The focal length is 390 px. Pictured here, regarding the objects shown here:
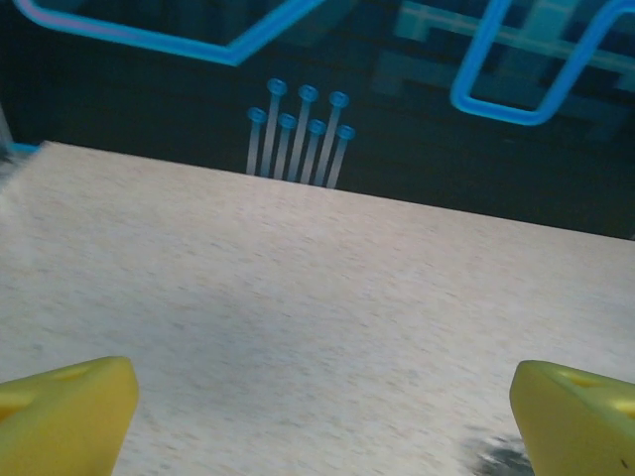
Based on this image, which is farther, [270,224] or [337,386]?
[270,224]

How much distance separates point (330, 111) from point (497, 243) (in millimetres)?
285

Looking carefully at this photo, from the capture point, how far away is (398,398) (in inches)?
12.84

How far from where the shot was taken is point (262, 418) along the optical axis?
0.953 ft

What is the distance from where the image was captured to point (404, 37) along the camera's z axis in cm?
41.2

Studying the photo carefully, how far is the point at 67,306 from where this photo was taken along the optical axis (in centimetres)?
32.3

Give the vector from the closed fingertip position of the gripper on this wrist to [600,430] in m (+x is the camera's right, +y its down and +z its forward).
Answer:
(0.047, -0.001, -0.028)

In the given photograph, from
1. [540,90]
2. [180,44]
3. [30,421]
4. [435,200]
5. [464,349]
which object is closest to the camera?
[30,421]

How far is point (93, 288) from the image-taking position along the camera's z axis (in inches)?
13.47

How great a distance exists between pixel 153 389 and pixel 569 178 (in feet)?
1.861

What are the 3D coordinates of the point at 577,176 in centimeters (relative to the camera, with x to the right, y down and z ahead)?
(36.0, -8.5, 52.9)

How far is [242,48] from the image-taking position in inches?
16.41

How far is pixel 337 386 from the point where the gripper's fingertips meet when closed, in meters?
0.248

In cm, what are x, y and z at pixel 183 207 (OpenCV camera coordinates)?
(-15.5, -3.4, 44.4)

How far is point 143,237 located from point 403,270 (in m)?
0.285

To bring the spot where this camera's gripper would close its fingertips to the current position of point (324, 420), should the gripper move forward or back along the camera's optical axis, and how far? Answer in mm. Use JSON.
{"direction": "forward", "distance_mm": 206}

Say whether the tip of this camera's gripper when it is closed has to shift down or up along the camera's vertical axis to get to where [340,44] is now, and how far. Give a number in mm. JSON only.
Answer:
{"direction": "up", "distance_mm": 244}

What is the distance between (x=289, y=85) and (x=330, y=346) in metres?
0.293

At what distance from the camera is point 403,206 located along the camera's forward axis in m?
0.540

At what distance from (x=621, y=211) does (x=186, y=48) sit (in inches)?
25.16

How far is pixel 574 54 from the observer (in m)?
0.427

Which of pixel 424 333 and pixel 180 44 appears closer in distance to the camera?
pixel 424 333

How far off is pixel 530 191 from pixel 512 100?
5.80 inches

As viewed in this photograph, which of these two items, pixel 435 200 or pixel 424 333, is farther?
pixel 435 200

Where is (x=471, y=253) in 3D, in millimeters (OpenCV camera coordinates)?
(198, 21, 495)

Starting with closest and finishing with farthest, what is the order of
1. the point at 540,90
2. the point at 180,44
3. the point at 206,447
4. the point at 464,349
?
the point at 206,447 → the point at 464,349 → the point at 180,44 → the point at 540,90

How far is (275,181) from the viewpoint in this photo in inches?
20.49
